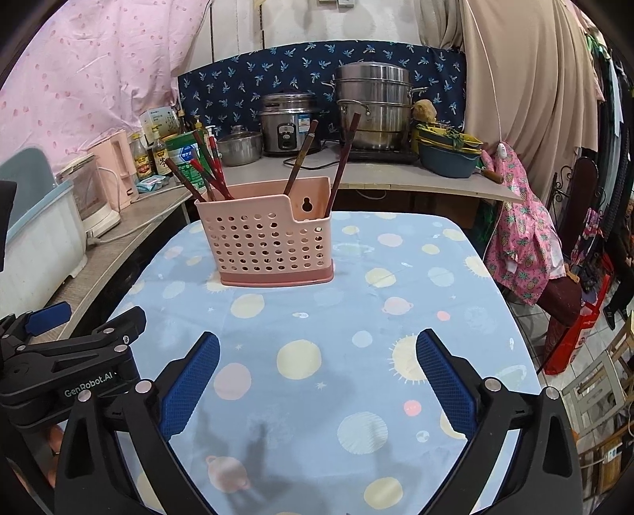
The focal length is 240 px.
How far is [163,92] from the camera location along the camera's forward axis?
800 millimetres

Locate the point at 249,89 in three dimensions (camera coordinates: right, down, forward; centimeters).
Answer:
(-33.5, -85.8, 93.0)

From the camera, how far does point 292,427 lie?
20.8cm

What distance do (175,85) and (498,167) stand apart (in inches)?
62.70

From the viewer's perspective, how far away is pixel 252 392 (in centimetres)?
24.0

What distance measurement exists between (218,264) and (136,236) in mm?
249

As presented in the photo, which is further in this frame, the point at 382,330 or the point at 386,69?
the point at 386,69

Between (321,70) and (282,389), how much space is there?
47.18 inches

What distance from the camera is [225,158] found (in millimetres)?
841

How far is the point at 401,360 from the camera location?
260 millimetres

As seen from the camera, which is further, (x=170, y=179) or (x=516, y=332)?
(x=170, y=179)

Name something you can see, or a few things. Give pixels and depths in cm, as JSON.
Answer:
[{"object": "rice cooker", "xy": [289, 123], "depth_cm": 80.0}, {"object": "counter", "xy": [396, 174], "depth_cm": 69.6}]

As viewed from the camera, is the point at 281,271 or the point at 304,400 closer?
the point at 304,400

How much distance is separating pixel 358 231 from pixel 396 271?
142mm

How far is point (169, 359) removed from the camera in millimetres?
270

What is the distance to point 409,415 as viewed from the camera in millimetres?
206

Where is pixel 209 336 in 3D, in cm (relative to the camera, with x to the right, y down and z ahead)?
(-4.6, 2.9, 9.3)

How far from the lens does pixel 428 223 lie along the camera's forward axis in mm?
507
